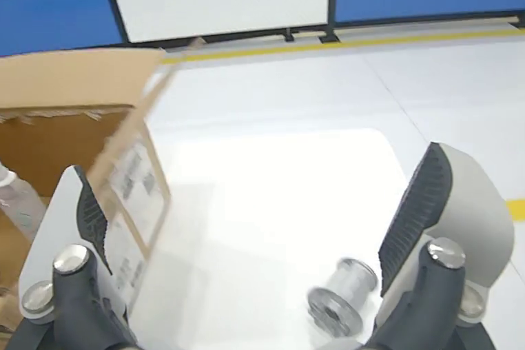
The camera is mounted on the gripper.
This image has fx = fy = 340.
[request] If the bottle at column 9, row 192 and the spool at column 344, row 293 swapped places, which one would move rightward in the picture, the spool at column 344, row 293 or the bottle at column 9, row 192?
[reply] the bottle
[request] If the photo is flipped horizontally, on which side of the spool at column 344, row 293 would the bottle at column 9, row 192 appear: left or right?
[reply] right
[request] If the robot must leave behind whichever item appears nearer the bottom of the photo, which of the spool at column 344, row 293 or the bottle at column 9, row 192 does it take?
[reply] the bottle
